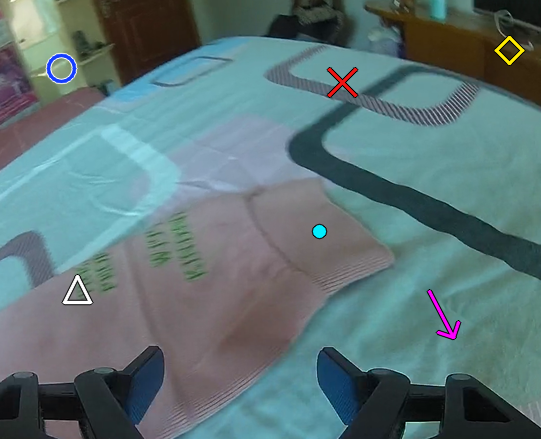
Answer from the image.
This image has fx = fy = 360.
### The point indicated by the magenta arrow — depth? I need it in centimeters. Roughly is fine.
16cm.

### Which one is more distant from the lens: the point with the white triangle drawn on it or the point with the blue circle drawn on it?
The point with the blue circle drawn on it.

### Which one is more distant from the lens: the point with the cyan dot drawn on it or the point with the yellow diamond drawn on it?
The point with the yellow diamond drawn on it.

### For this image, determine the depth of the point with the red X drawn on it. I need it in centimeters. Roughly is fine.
39cm.

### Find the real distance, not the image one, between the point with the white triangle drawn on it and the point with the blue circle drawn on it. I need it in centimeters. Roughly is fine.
237cm.

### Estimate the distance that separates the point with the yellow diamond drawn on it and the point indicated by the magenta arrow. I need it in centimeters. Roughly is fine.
125cm.

